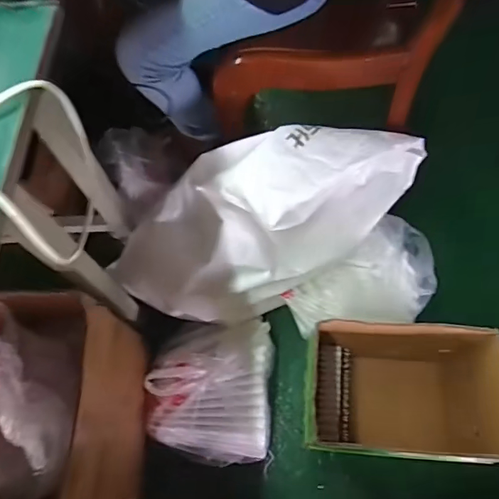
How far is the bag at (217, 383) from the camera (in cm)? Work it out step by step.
Edge pixels: (210, 324), (210, 464)
Actual size ≈ 30.6 cm
Size in the image = 464 - 324 = 140 px
Focal length ≈ 430 px
Distance from the camera = focal length * actual size / size in the image = 430 * 30.6 / 140 = 94.0 cm
